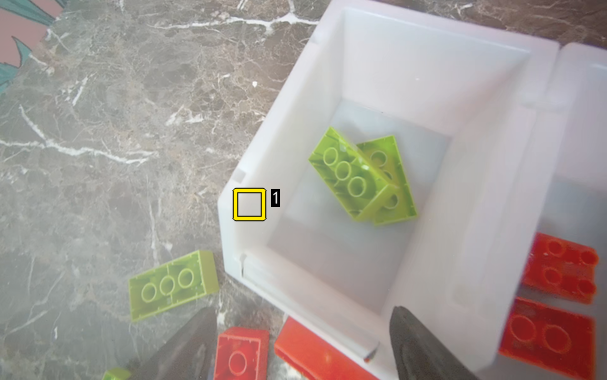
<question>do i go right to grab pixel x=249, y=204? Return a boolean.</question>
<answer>False</answer>
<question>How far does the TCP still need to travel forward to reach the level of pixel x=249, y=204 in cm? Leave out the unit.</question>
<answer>4.5</answer>
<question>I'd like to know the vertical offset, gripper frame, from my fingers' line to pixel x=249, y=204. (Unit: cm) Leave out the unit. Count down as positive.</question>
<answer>-2.9</answer>
